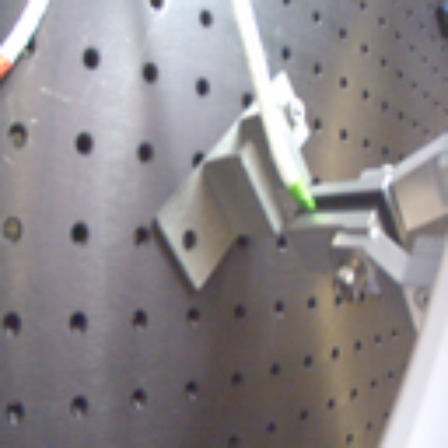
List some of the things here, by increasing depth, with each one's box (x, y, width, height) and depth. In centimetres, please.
- gray metal bracket: [158, 74, 143, 216]; 15.1 cm
- silver metal screw: [287, 98, 17, 28]; 18.2 cm

